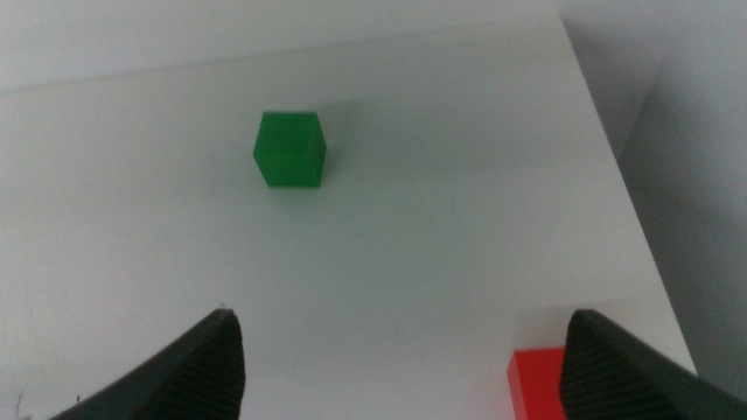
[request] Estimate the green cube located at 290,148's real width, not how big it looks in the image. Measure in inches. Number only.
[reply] 2.8
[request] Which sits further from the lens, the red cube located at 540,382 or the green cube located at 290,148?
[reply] green cube
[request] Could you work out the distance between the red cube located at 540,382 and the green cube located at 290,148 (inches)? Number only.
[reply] 10.8
